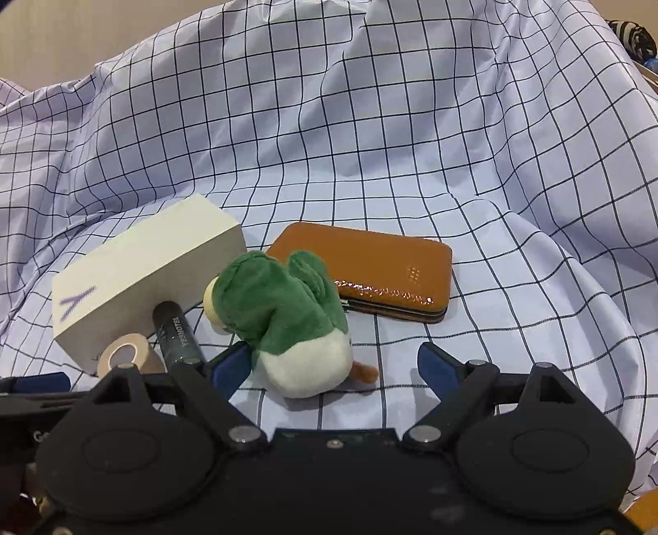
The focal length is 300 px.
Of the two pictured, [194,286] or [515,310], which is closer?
[515,310]

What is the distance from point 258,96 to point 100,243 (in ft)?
0.983

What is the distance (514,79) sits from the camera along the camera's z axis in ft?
0.911

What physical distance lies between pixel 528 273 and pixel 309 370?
7.93 inches

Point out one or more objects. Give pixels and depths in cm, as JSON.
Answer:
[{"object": "brown wallet", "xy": [370, 272], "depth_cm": 23.2}, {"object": "checked cloth", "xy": [370, 124], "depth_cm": 35.3}]

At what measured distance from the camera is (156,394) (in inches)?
2.97

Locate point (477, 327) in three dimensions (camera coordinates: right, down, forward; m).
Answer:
(0.099, 0.041, 0.198)

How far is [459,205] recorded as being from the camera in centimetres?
31.5

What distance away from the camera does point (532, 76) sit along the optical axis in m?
0.256

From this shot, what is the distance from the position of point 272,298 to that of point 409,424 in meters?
0.100

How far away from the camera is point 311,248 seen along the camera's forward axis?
25.8 cm

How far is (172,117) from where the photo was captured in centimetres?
34.5

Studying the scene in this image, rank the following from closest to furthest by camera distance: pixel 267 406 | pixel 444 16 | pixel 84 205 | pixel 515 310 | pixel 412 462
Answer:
pixel 412 462, pixel 267 406, pixel 515 310, pixel 444 16, pixel 84 205

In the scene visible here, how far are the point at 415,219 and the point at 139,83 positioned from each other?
408 millimetres

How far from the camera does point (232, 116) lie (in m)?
0.369

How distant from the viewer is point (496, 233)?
265mm

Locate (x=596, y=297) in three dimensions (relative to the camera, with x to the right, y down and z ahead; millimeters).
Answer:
(185, 20, 160)

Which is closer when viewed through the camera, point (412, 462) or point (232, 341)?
point (412, 462)
